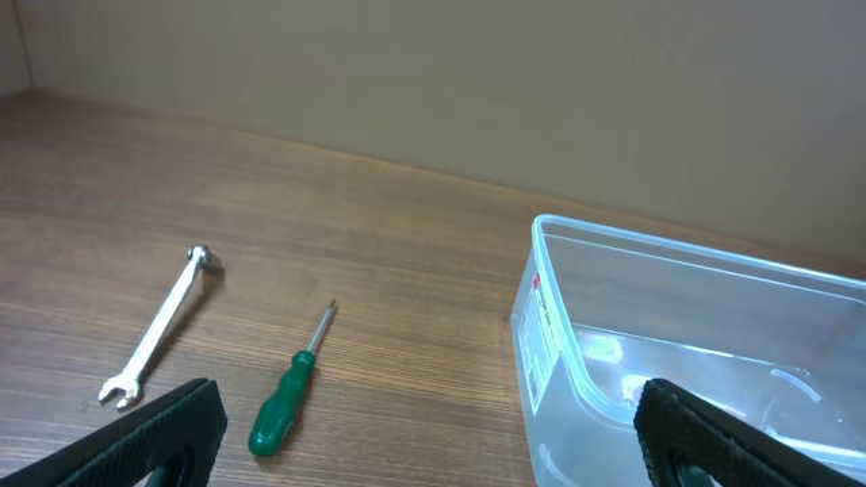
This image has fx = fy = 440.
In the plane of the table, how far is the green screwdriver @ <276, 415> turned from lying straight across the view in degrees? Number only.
82

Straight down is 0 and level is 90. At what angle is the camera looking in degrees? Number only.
58

